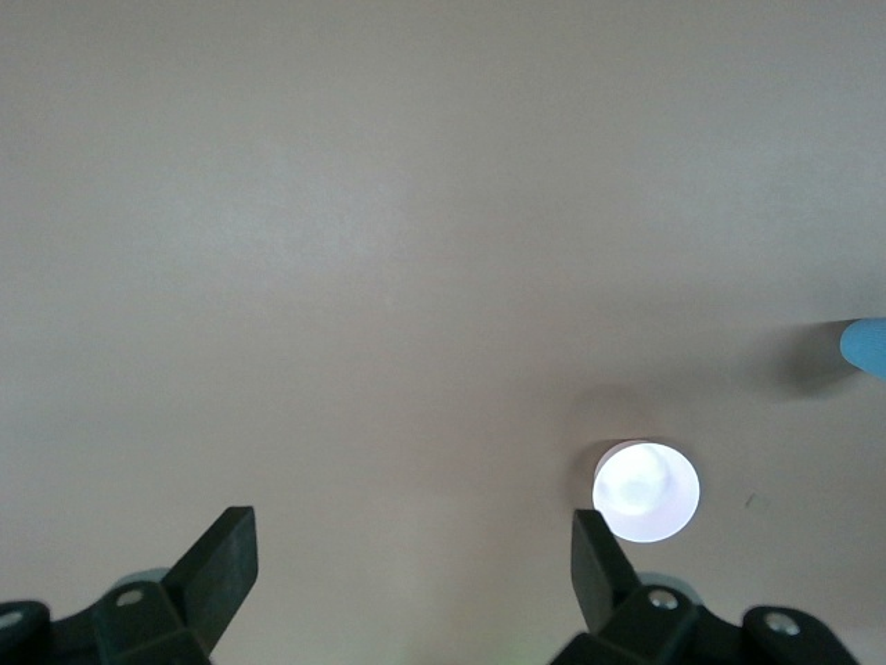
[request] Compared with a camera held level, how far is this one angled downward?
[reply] 81 deg
